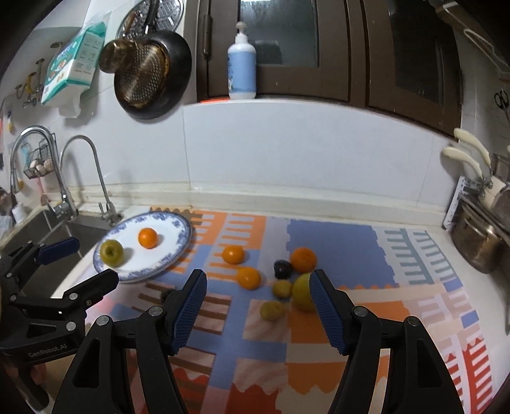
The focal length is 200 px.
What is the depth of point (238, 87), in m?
0.332
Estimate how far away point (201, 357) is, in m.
0.174
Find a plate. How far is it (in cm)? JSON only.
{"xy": [142, 263], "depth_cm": 29.3}
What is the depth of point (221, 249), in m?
0.337
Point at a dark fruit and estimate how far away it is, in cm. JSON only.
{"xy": [282, 266], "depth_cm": 27.3}
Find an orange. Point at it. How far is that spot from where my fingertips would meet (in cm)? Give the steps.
Where the fingertips would meet: at (259, 273), depth ≈ 12.9 cm
Orange: at (303, 259), depth ≈ 27.7 cm
Ahead = object depth - fingertip depth = 27.7 - 12.9 = 14.8 cm
Right of the fingertips ≈ 6.5 cm
Down from the fingertips ≈ 2.2 cm
Distance = √(ahead² + right² + down²) = √(14.8² + 6.5² + 2.2²) = 16.3 cm
